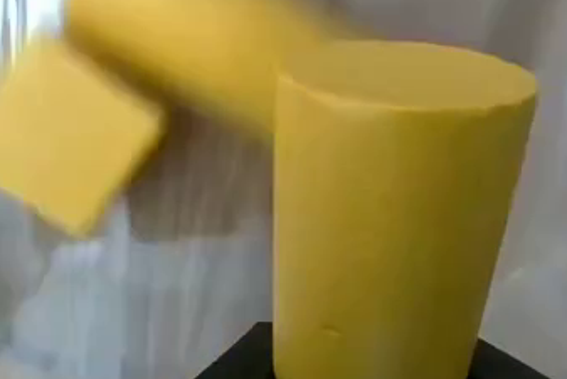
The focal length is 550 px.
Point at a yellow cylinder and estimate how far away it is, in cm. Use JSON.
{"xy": [402, 115], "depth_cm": 5.4}
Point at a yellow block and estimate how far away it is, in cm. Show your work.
Pixel: (63, 130)
Edge pixels: (19, 197), (103, 72)
Apparent size = sqrt((103 - 19)^2 + (197 - 72)^2) = 151 px
True size: about 3.1 cm
Distance from the camera = focal length * true size / apparent size = 550 * 3.1 / 151 = 11.3 cm
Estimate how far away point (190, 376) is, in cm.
17.4
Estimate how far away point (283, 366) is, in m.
0.079
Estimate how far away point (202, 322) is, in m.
0.168
